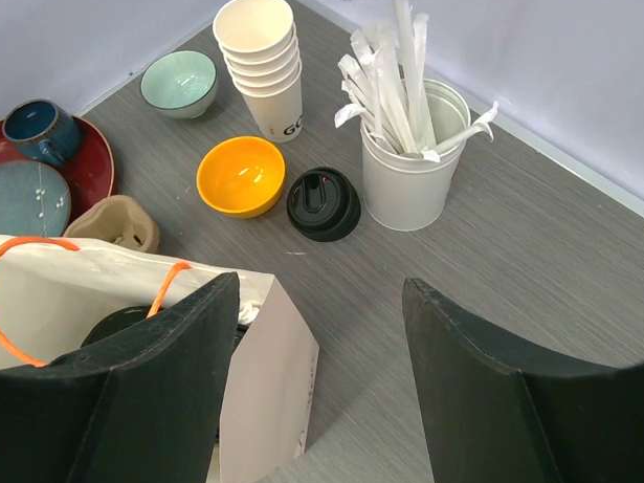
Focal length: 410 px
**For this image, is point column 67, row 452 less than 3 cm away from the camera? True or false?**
false

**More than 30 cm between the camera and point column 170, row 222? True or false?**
true

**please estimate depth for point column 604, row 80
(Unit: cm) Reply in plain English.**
About 46.3 cm.

